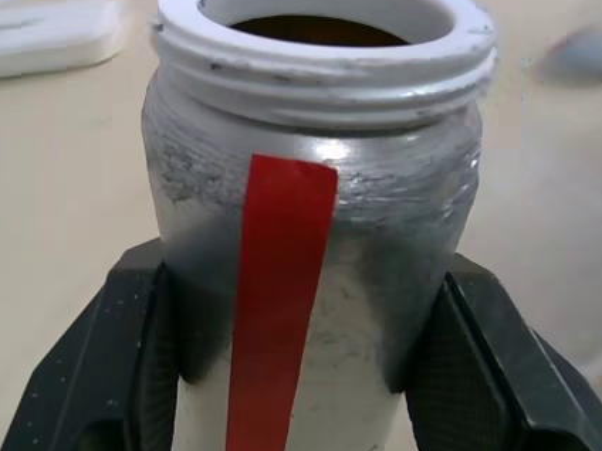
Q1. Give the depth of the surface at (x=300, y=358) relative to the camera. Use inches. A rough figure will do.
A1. 3 inches

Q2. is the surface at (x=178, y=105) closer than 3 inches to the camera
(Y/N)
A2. Y

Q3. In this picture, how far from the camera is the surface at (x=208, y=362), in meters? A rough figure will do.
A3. 0.08 meters

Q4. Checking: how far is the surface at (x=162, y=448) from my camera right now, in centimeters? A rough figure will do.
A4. 7 centimeters

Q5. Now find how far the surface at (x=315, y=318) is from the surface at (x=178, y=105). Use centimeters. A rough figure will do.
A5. 3 centimeters

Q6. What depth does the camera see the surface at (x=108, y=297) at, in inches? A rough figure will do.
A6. 3 inches

